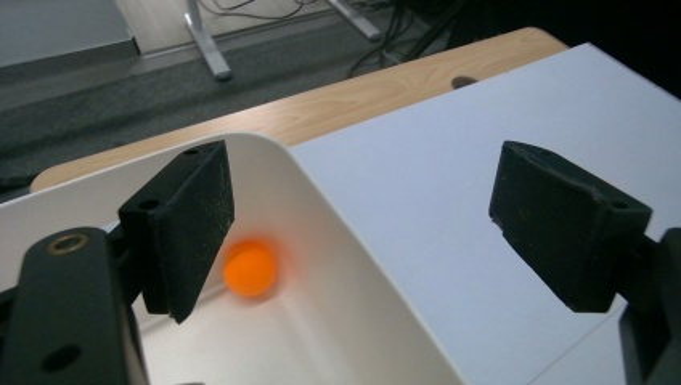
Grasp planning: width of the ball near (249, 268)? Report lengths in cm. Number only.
3.8
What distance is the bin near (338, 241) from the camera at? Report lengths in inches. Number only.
7.1
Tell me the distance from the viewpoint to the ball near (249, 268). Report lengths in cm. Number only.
26.5
